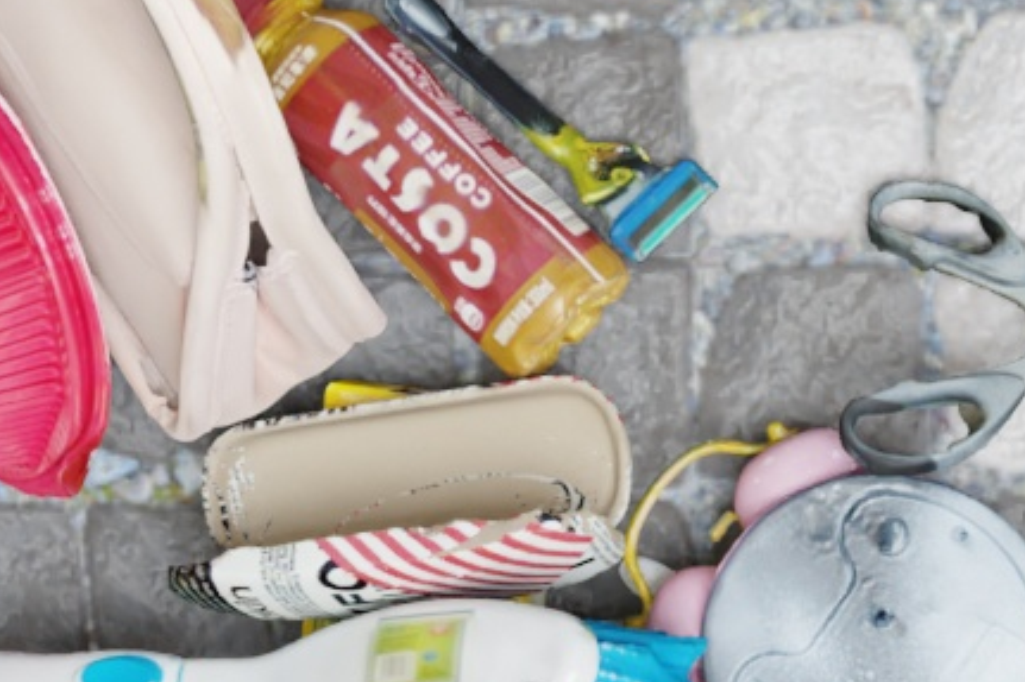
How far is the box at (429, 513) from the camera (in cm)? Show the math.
Edges: (172, 569), (623, 513)
Actual size: about 15.9 cm
Size in pixels = sqrt((623 - 172)^2 + (569 - 513)^2) = 454 px
Focal length: about 2180 px
Distance from the camera = focal length * actual size / size in pixels = 2180 * 15.9 / 454 = 76.3 cm
